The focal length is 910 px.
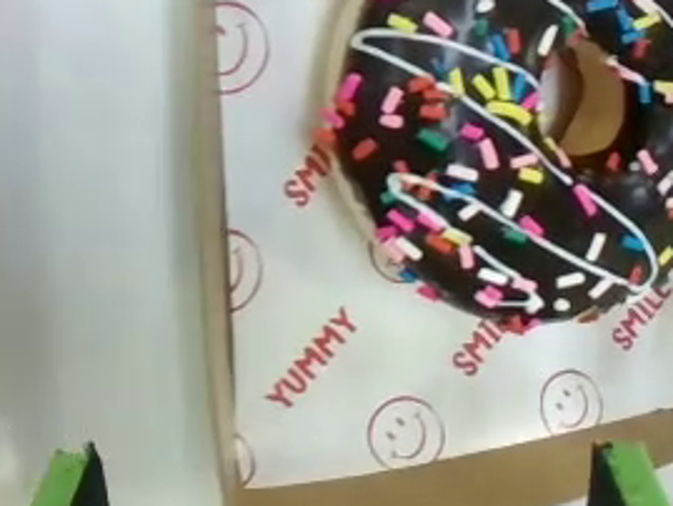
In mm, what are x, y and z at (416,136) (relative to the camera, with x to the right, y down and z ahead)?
(15, -21, 167)

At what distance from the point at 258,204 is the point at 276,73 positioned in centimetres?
2.6

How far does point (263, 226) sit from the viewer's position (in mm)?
185

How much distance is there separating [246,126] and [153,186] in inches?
0.89

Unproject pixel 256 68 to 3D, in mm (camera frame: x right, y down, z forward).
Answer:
(-16, -36, 175)

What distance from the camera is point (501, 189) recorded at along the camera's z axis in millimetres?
172

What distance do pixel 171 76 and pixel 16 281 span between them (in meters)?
0.05

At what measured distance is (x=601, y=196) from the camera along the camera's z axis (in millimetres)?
178

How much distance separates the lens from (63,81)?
0.17m

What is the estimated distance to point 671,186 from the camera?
0.18m

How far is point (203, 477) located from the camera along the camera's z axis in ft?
0.68

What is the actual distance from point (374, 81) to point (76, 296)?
3.00 inches

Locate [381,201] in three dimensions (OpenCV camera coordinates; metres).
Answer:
(0.009, -0.010, 0.172)

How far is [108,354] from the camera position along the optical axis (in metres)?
0.19

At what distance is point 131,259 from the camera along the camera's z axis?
0.608 feet

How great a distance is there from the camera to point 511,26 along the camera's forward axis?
164 mm
